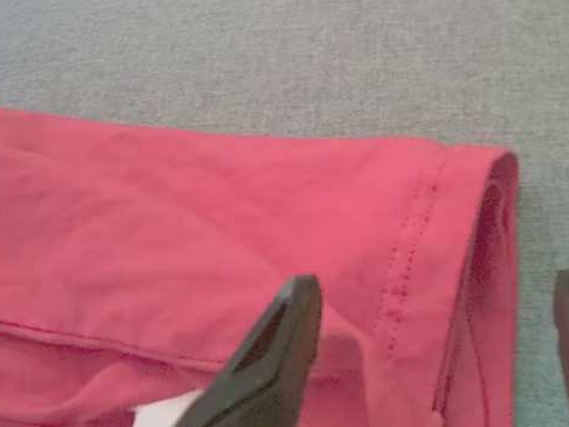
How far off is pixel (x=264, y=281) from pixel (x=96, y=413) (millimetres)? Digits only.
52
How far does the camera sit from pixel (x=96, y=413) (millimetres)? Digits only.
154
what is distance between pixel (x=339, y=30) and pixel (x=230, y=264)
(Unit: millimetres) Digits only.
118
